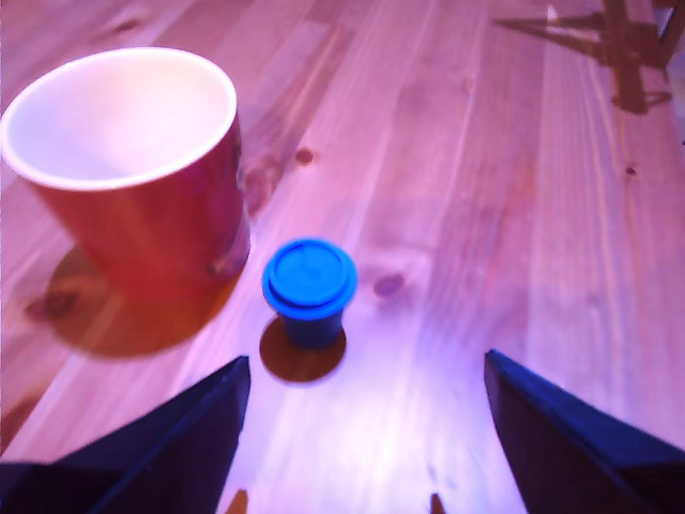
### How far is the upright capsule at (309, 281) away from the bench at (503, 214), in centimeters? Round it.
13

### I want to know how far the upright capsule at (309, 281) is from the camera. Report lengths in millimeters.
178

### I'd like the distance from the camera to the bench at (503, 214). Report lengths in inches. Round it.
10

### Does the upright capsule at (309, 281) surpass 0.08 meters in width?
No.

